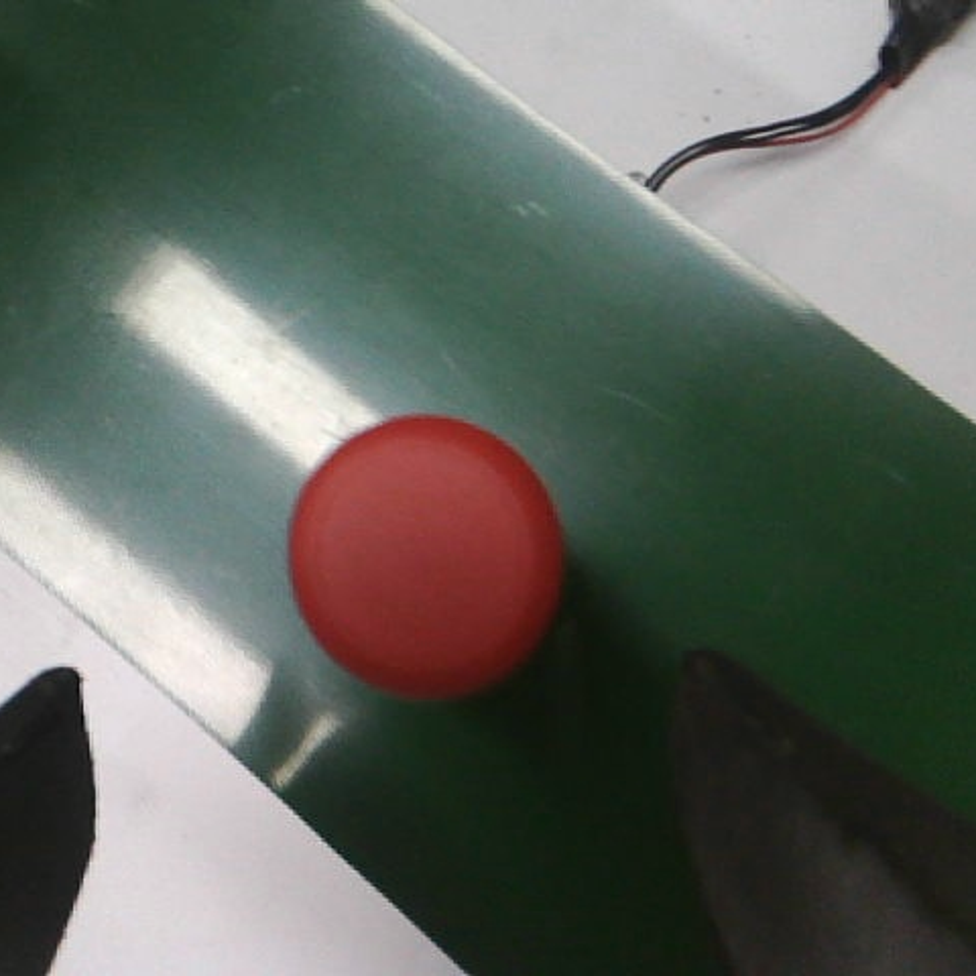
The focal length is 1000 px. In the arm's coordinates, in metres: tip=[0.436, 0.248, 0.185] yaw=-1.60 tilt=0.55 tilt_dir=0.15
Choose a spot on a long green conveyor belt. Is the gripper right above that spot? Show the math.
Long green conveyor belt: at (112, 255)
Where the gripper would land: (447, 701)
Offset right in the image ~ -0.071 m
Offset up in the image ~ 0.099 m
Image right, in the arm's axes = (cos(yaw), sin(yaw)) = (cos(-1.60), sin(-1.60)) = (-0.029, -1.000)
Image up, in the arm's axes = (-sin(yaw), cos(yaw)) = (1.000, -0.029)
Move = offset right * image right + offset up * image up = -0.071 * (-0.029, -1.000) + 0.099 * (1.000, -0.029) = (0.101, 0.068) m
Goal = tip + move = (0.436, 0.248) + (0.101, 0.068) = (0.537, 0.316) m
Length of the move = sqrt(0.101**2 + 0.068**2) = 0.122 m
Lined up (within 0.02 m)? 0.122 >= 0.02, so no
